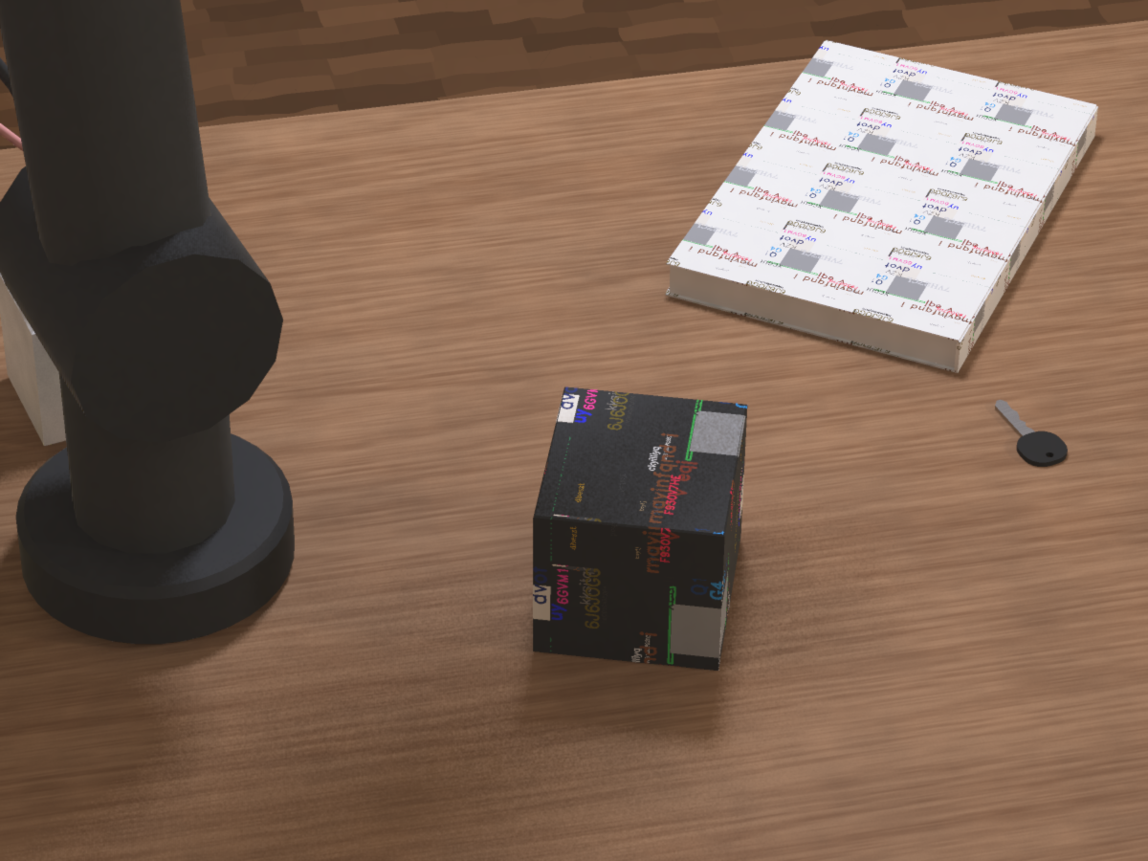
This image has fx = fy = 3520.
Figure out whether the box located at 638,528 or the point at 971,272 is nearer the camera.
The box located at 638,528.
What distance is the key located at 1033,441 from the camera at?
173 centimeters.
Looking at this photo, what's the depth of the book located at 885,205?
185 centimeters.
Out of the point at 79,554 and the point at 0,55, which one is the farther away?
The point at 0,55.
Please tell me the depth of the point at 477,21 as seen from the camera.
361 centimeters.
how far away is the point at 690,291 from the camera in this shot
182 centimeters.
